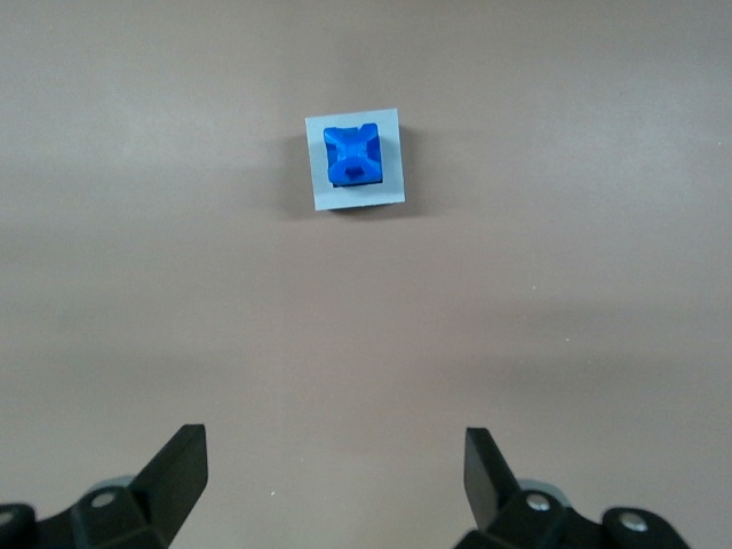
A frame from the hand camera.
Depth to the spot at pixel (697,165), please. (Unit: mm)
510 millimetres
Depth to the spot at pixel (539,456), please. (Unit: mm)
572 millimetres
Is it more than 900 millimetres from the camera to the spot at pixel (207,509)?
no
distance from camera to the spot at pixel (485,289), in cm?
53.7 centimetres
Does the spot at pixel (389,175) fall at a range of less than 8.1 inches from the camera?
no
